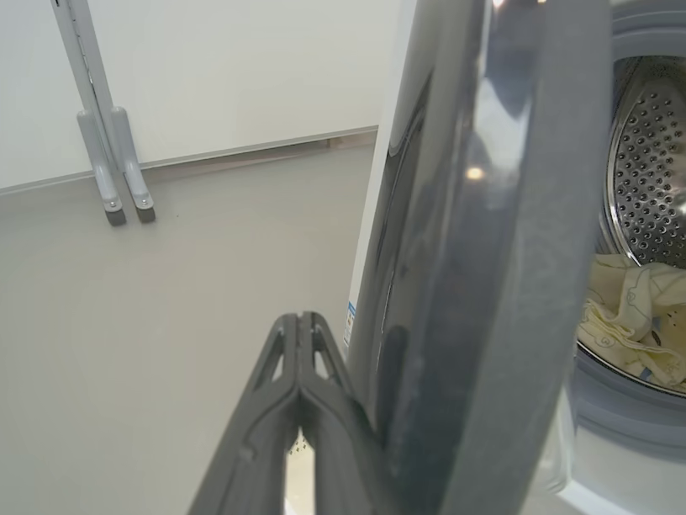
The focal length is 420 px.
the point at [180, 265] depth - 36.9 inches.
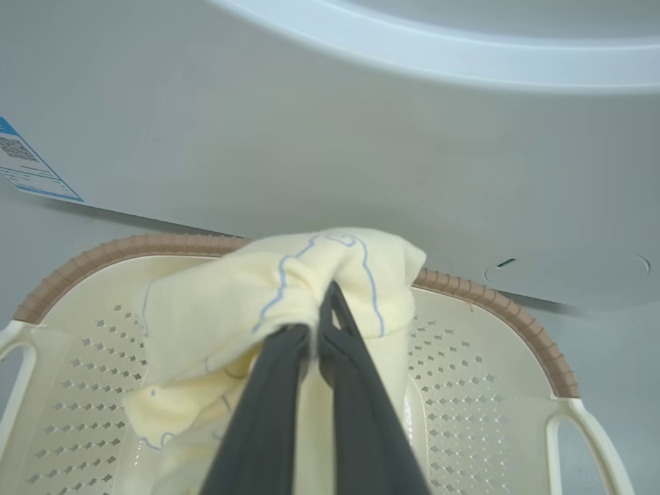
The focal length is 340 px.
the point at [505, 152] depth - 6.3 inches.
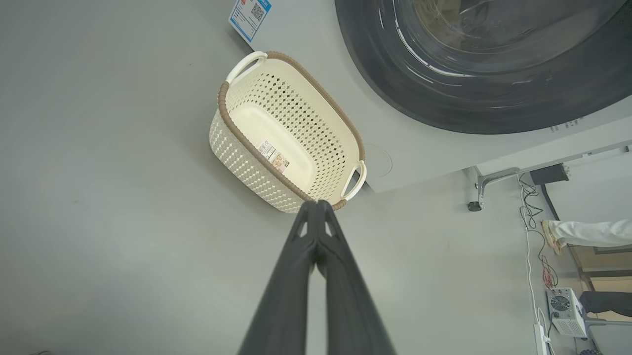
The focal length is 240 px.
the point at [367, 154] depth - 24.0 inches.
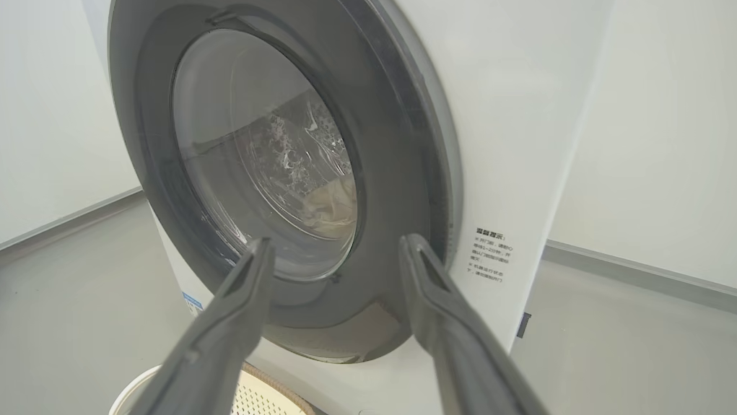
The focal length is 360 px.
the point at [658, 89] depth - 27.1 inches.
